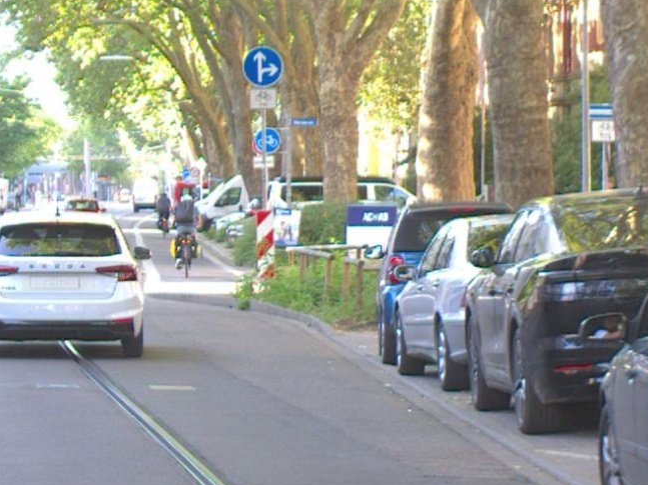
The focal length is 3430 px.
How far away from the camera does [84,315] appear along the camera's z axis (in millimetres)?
32504

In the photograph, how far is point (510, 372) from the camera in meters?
25.3

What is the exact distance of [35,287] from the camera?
107ft

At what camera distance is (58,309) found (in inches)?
1282

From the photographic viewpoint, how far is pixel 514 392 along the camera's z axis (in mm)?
25275

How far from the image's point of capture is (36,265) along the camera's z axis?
107ft
